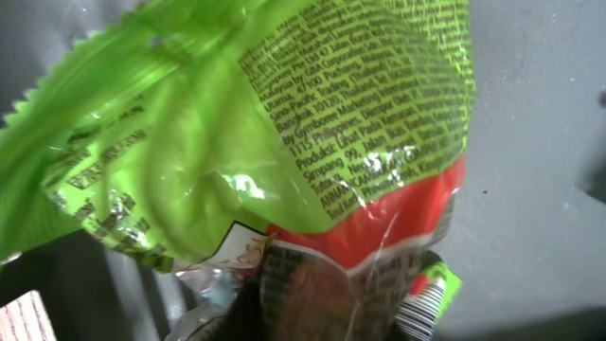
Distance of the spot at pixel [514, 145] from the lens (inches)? 4.3
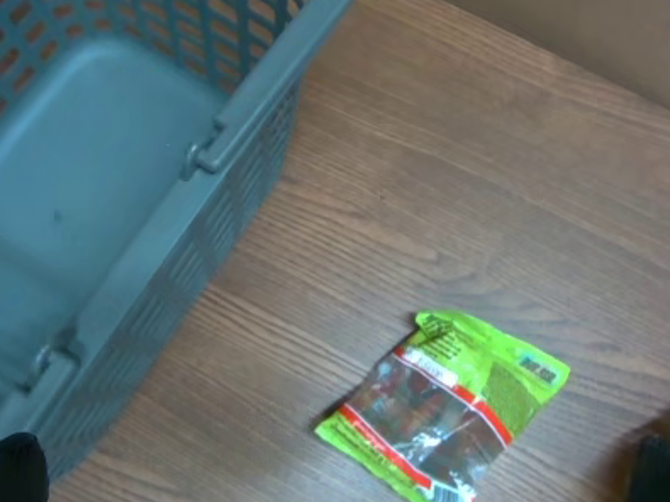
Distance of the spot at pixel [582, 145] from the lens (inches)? 21.8
